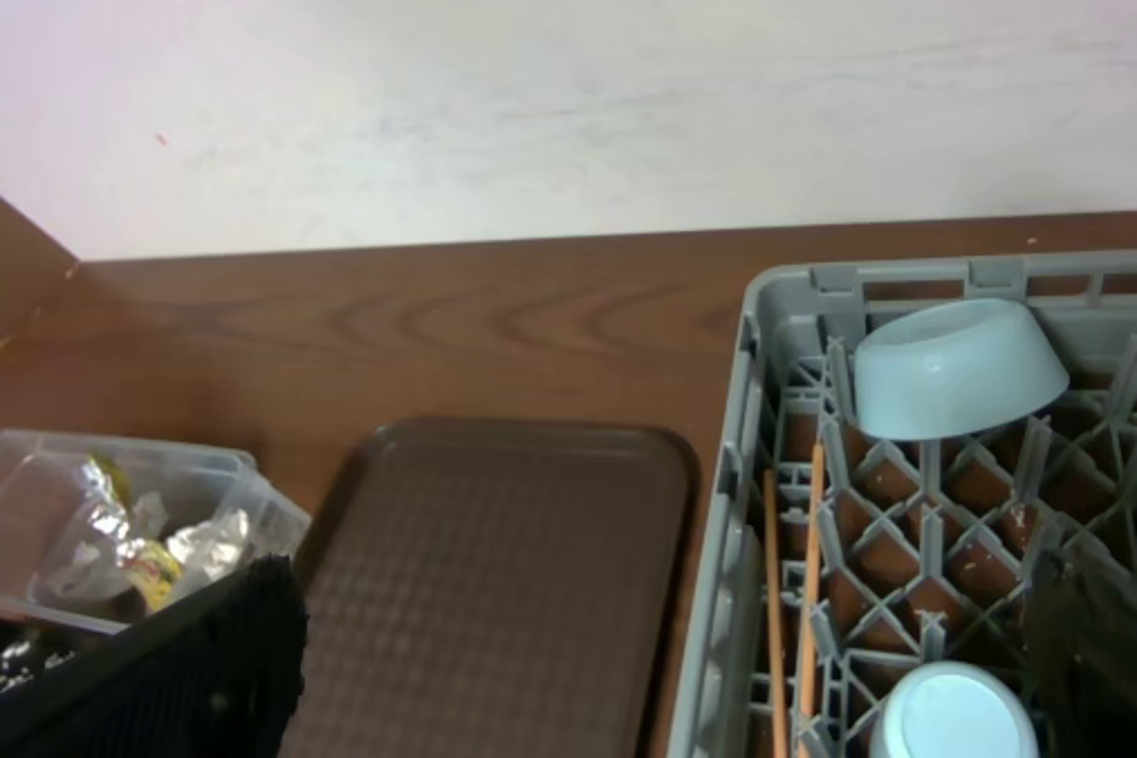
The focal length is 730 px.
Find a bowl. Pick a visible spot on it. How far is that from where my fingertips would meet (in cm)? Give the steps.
Where the fingertips would meet: pixel (646, 618), depth ≈ 9.5 cm
Bowl: pixel (960, 373), depth ≈ 37.5 cm
Ahead = object depth - fingertip depth = 37.5 - 9.5 = 28.0 cm
Right of the fingertips ≈ 16.2 cm
Down from the fingertips ≈ -2.3 cm
Straight-line distance = √(ahead² + right² + down²) = √(28.0² + 16.2² + (-2.3)²) = 32.4 cm
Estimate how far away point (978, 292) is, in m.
0.442
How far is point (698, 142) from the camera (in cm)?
58.8
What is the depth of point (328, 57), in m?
0.607
